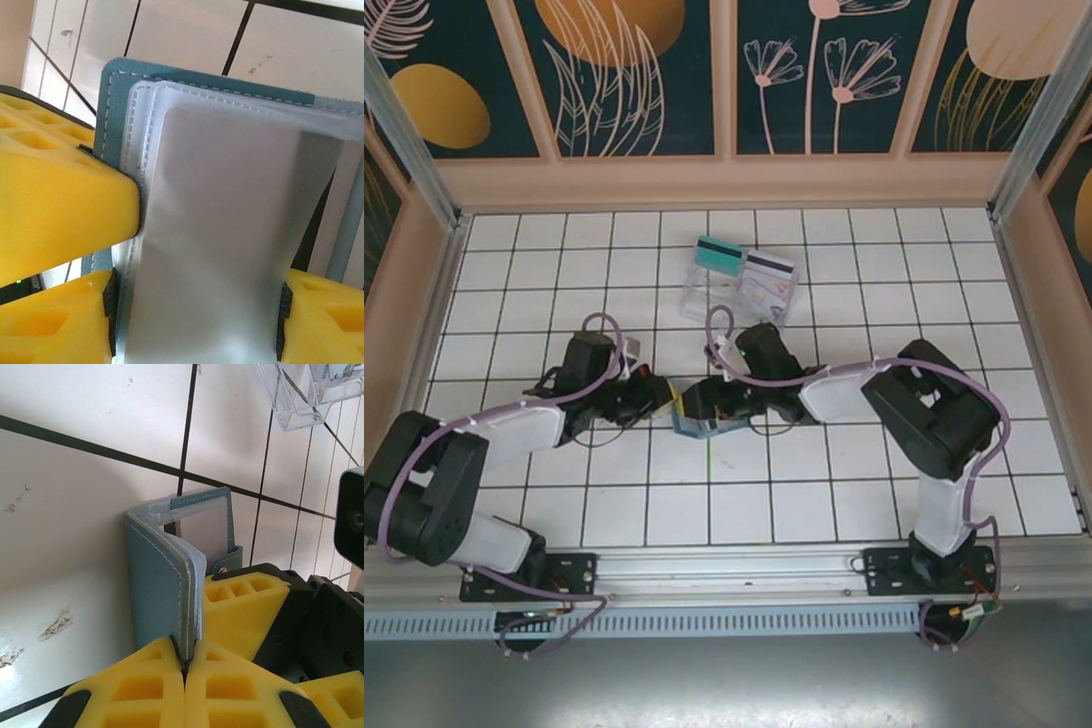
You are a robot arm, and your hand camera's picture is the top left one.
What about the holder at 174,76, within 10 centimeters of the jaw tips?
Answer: Yes.
